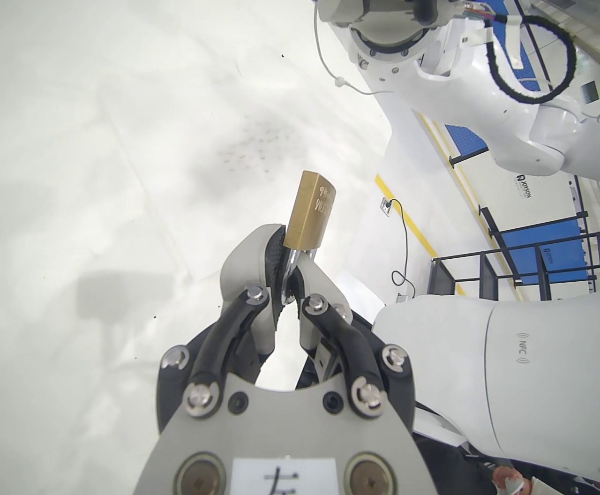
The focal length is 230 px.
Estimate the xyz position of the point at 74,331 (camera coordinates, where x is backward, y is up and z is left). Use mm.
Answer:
(-161, -65, 167)

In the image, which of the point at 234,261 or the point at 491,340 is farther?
the point at 491,340

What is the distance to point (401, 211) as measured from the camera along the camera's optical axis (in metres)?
1.901

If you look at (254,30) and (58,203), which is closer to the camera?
(58,203)

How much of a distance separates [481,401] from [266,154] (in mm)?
415

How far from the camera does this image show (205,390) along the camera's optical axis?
0.196ft

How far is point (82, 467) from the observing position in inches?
5.80

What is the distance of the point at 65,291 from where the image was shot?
161 millimetres

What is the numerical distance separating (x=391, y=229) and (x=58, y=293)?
1.870 metres

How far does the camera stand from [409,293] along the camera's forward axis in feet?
5.765

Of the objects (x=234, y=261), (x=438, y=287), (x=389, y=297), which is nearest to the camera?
(x=234, y=261)

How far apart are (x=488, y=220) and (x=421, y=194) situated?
203.8 cm

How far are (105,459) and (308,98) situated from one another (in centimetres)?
50.4

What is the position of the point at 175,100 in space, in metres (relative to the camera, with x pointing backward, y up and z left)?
(-0.234, 0.159, 0.126)

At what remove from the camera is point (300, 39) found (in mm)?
393

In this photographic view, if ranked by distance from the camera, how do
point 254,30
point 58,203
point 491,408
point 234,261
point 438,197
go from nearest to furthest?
1. point 234,261
2. point 58,203
3. point 491,408
4. point 254,30
5. point 438,197

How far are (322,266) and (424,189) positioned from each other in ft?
8.026

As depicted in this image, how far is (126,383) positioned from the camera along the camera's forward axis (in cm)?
17.6

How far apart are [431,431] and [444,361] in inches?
4.95

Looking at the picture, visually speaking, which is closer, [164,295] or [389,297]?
[164,295]

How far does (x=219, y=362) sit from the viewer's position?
0.223ft

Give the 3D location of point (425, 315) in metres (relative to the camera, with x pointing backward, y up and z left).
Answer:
(-0.375, -0.117, -0.228)

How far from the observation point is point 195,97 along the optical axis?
24.8cm
